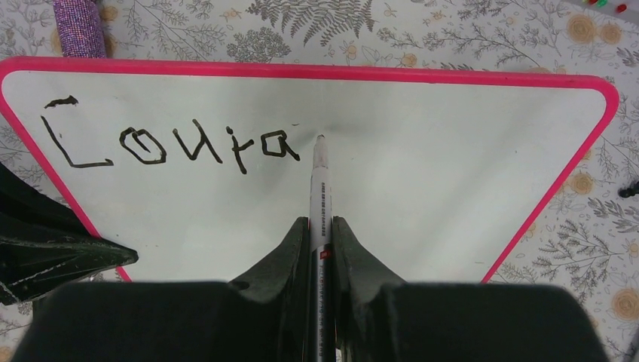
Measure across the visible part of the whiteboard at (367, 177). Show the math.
Actual size: about 34.8 cm
Opposite edges: (43, 167), (561, 183)
Apparent size = sqrt((561 - 43)^2 + (183 - 167)^2) = 518 px
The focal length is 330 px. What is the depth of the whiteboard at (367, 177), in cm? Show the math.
Depth = focal length * actual size / apparent size = 330 * 34.8 / 518 = 22.2 cm
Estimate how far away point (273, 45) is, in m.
0.394
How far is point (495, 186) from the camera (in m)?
0.229
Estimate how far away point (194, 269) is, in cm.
29.1
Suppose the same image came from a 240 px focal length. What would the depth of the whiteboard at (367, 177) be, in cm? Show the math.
Depth = focal length * actual size / apparent size = 240 * 34.8 / 518 = 16.1 cm
